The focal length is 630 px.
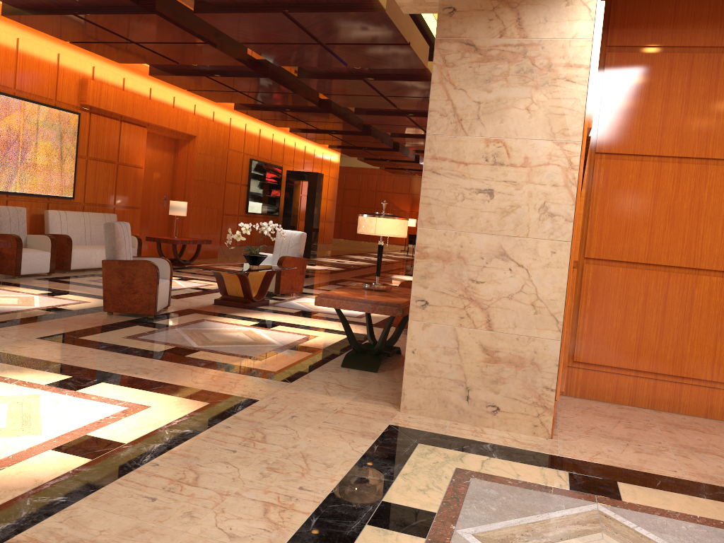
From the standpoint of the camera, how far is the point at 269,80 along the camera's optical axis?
32.5 ft

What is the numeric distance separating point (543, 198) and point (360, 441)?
1786 mm

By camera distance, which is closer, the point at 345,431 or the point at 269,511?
the point at 269,511

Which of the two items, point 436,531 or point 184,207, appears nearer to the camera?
point 436,531

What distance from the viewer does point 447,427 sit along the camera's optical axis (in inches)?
151

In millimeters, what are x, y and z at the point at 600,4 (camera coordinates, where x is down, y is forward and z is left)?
(-1437, 3722, -1418)

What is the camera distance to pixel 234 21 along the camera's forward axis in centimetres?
694

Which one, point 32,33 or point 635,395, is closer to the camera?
point 635,395

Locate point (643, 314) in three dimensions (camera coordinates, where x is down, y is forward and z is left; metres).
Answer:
(0.51, 4.66, -2.09)

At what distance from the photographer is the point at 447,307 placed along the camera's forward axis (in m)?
3.97

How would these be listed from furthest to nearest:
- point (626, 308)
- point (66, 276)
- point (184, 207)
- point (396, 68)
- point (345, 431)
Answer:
point (184, 207)
point (66, 276)
point (396, 68)
point (626, 308)
point (345, 431)

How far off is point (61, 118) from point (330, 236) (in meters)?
13.6

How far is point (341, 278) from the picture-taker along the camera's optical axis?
41.8 feet

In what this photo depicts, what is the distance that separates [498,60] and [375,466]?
2483 mm

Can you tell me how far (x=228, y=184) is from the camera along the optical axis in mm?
15569

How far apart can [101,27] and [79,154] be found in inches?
138

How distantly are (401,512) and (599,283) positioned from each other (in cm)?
279

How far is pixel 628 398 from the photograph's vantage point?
4.73 meters

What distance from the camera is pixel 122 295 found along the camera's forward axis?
21.1 feet

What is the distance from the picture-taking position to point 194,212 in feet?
45.8

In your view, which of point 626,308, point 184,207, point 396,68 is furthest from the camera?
point 184,207

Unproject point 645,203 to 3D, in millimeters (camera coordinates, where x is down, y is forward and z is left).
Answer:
(-315, 4648, -2106)

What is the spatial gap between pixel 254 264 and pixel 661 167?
16.6 ft
